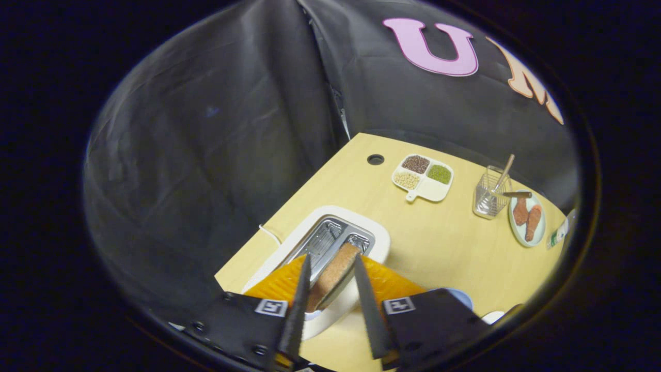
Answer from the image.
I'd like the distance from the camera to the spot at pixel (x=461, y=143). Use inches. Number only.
19.0
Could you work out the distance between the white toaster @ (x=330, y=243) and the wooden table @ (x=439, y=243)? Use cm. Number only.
25.2
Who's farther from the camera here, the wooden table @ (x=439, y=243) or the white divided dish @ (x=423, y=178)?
white divided dish
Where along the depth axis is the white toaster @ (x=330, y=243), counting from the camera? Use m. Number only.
0.198
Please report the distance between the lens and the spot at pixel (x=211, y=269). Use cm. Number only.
50.9
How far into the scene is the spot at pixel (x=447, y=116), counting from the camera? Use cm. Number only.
43.8
